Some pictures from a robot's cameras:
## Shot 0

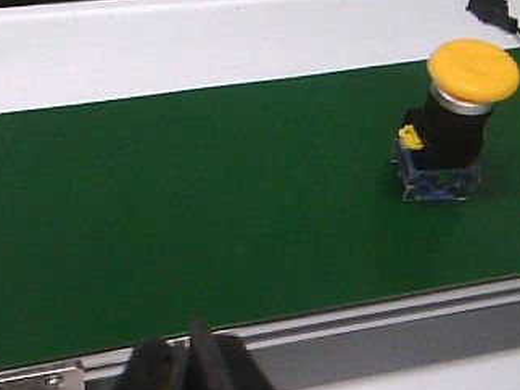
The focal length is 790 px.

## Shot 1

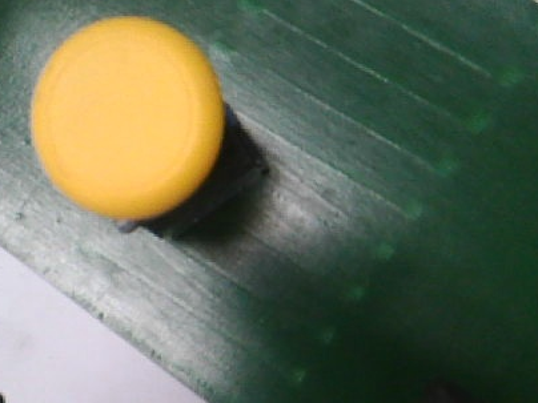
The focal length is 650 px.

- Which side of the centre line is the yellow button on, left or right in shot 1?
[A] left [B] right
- A
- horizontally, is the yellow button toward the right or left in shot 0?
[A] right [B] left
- A
